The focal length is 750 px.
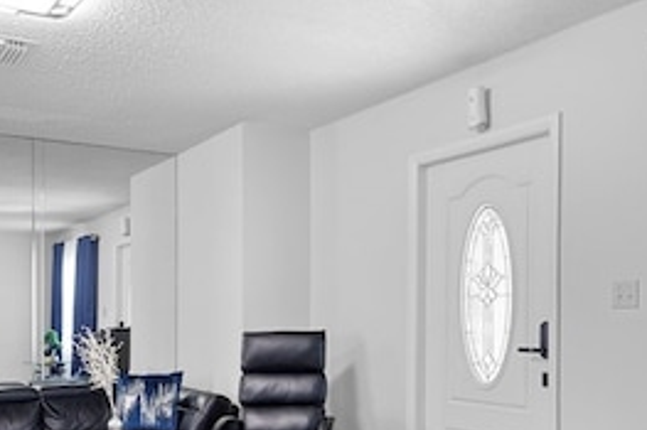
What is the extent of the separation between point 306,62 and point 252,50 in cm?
33

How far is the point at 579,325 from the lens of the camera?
350 cm

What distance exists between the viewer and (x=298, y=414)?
4.21 metres

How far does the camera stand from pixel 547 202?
3.82 meters

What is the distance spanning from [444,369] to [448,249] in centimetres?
68

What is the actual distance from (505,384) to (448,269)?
74 cm

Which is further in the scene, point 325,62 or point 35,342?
point 35,342

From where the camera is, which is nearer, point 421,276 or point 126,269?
point 421,276

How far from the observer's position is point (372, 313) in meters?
4.74

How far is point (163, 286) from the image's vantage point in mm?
5620

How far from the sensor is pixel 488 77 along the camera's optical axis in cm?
414

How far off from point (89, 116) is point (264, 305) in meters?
1.65

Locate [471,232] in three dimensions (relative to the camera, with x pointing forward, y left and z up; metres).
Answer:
(4.26, -0.78, -0.11)

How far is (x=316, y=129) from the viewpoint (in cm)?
533

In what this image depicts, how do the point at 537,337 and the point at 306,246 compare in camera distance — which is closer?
the point at 537,337

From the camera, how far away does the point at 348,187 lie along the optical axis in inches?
199

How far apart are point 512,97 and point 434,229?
33.7 inches

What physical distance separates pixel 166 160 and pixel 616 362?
3632 mm

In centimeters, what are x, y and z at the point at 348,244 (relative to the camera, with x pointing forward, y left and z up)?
(499, -14, -21)

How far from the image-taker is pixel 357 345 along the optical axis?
190 inches

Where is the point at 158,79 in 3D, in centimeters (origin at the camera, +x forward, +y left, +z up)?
(415, 90, 72)
